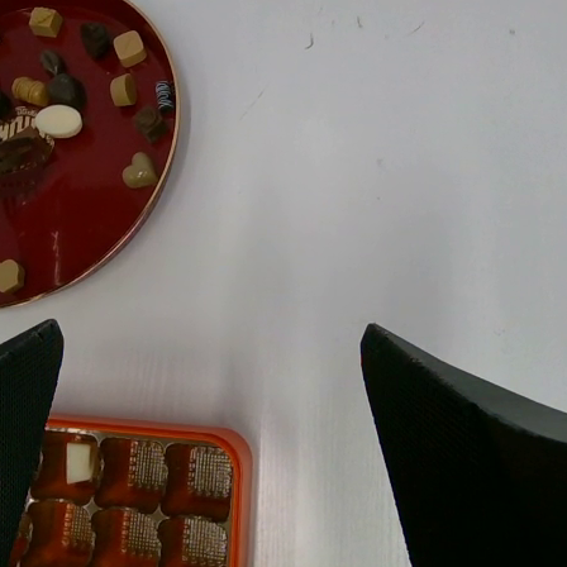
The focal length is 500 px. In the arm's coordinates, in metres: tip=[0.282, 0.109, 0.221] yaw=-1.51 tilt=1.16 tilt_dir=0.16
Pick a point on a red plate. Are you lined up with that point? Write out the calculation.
Red plate: at (62, 230)
Spot straight below the gripper: (275, 380)
Offset right in the picture ≈ -0.167 m
Offset up in the picture ≈ 0.117 m
Picture right, in the arm's axes = (cos(yaw), sin(yaw)) = (cos(-1.51), sin(-1.51)) = (0.061, -0.998)
Picture up, in the arm's axes = (-sin(yaw), cos(yaw)) = (0.998, 0.061)
Move = offset right * picture right + offset up * picture up = -0.167 * (0.061, -0.998) + 0.117 * (0.998, 0.061) = (0.107, 0.174) m
Target = tip + move = (0.282, 0.109) + (0.107, 0.174) = (0.389, 0.283) m
Length of the move = sqrt(0.107^2 + 0.174^2) = 0.204 m
Lined up (within 0.02 m)? 0.204 >= 0.02, so no
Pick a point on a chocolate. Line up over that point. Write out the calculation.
Chocolate: at (96, 41)
Spot straight below the gripper: (275, 380)
Offset right in the picture ≈ -0.143 m
Offset up in the picture ≈ 0.283 m
Picture right, in the arm's axes = (cos(yaw), sin(yaw)) = (cos(-1.51), sin(-1.51)) = (0.061, -0.998)
Picture up, in the arm's axes = (-sin(yaw), cos(yaw)) = (0.998, 0.061)
Move = offset right * picture right + offset up * picture up = -0.143 * (0.061, -0.998) + 0.283 * (0.998, 0.061) = (0.274, 0.160) m
Target = tip + move = (0.282, 0.109) + (0.274, 0.160) = (0.556, 0.269) m
Length of the move = sqrt(0.274^2 + 0.160^2) = 0.317 m
Lined up before the move (within 0.02 m)? 0.317 >= 0.02, so no
